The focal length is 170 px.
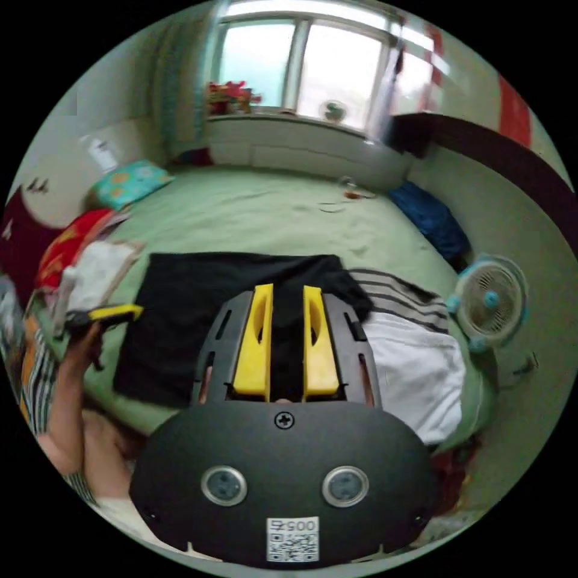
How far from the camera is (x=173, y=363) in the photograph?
0.857 feet

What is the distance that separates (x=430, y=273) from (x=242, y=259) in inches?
27.34

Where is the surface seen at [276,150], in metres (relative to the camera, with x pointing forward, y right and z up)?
(1.004, -0.118, 1.065)

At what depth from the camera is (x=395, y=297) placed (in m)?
0.275

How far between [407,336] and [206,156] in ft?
5.479

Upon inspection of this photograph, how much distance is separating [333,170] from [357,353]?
1447 mm

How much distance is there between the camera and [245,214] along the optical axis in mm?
605

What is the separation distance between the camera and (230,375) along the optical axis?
2.43 inches

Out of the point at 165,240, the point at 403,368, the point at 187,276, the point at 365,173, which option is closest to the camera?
the point at 403,368

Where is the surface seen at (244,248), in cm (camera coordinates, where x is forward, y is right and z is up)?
(47.1, -13.9, 12.9)

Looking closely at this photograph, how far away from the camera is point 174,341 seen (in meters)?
0.287

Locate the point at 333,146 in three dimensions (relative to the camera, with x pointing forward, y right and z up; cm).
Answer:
(94.8, 30.8, 108.3)

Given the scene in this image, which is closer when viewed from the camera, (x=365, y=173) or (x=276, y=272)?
(x=276, y=272)

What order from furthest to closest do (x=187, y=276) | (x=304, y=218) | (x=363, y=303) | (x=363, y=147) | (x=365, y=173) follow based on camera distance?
1. (x=365, y=173)
2. (x=363, y=147)
3. (x=304, y=218)
4. (x=187, y=276)
5. (x=363, y=303)

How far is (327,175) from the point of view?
113.0cm

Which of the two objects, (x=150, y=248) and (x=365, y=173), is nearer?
(x=150, y=248)

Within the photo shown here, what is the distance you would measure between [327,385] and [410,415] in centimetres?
21.4

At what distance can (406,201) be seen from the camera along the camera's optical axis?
87.6cm

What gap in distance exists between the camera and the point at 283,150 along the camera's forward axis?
1004 millimetres

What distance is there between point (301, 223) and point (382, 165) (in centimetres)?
109.0

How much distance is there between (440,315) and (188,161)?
1841mm

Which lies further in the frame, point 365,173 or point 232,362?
point 365,173

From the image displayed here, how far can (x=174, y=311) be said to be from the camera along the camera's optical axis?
0.322 meters
